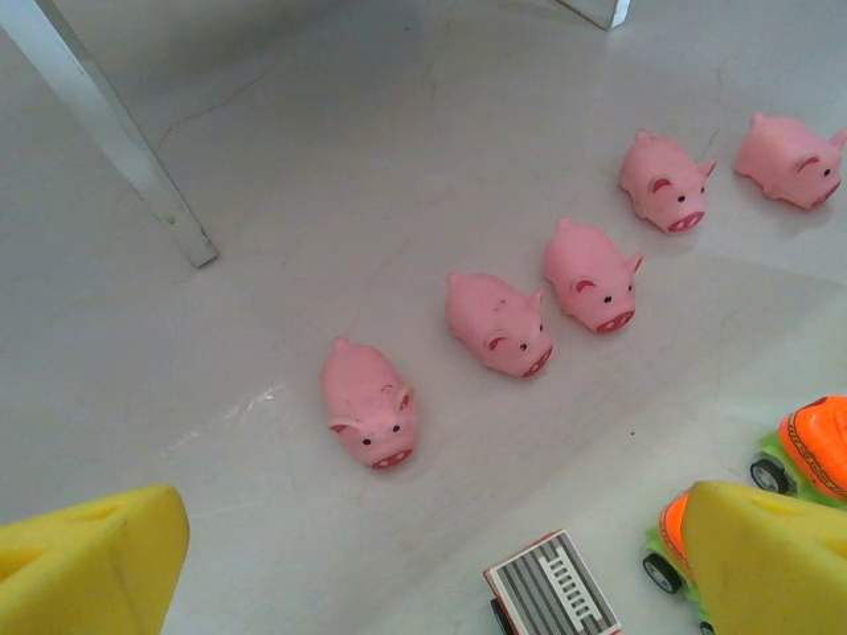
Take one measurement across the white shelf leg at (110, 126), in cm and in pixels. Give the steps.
Actual size: about 1.6 cm
Edge pixels: (93, 141), (127, 113)
Size in the image = sqrt((127 - 93)^2 + (141 - 113)^2) = 44 px
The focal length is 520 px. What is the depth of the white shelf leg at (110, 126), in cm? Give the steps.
Distance from the camera = focal length * actual size / size in the image = 520 * 1.6 / 44 = 18.9 cm
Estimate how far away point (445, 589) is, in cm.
17.8
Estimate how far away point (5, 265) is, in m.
0.26
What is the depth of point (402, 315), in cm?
23.2
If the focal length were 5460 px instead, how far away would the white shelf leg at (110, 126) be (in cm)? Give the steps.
Distance from the camera = focal length * actual size / size in the image = 5460 * 1.6 / 44 = 198.5 cm
